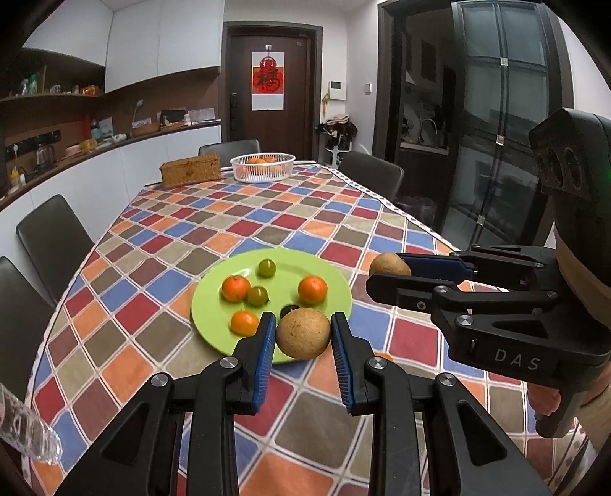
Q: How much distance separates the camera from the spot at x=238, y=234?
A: 49.5 cm
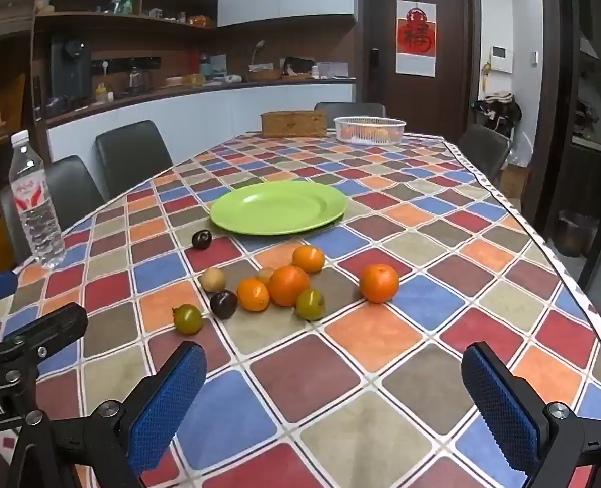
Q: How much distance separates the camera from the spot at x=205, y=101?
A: 178.8 cm
